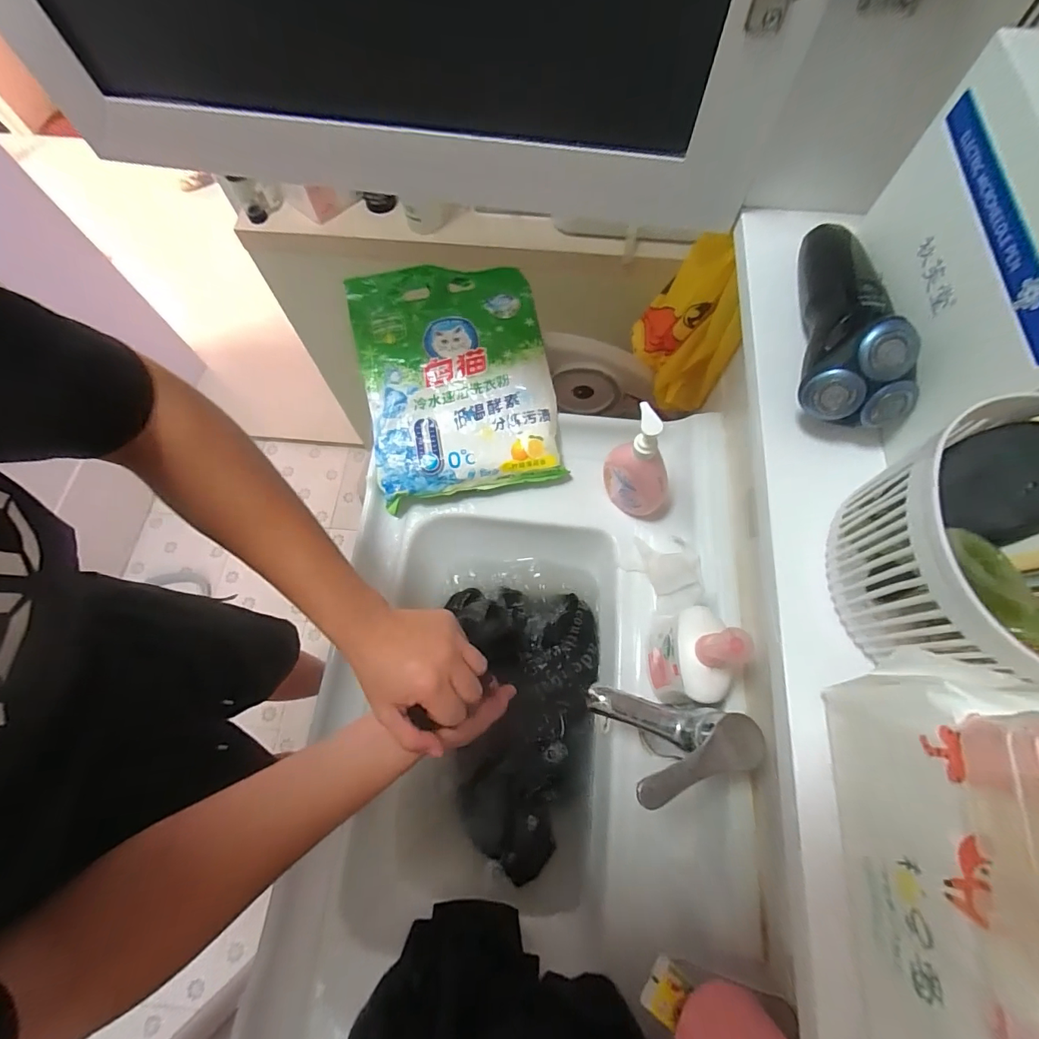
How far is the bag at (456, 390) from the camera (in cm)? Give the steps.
Edge pixels: (429, 265), (471, 492)
Physical size ≈ 33.6 cm
Apparent size = √((471 - 429)² + (492 - 265)²) = 231 px
Focal length ≈ 470 px
Depth = focal length · physical size / apparent size = 470 · 33.6 / 231 = 68.4 cm
